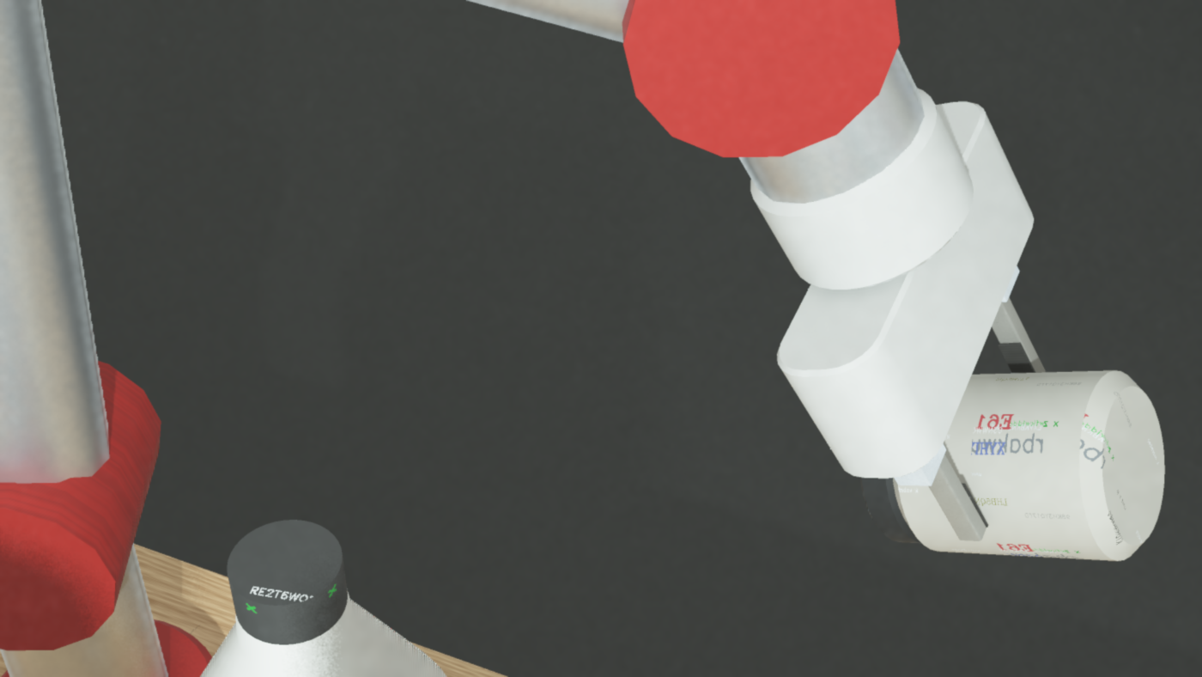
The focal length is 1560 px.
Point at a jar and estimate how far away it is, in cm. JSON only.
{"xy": [1041, 469], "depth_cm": 57.5}
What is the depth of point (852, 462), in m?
0.544
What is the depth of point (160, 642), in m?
0.736
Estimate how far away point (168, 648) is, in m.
0.733
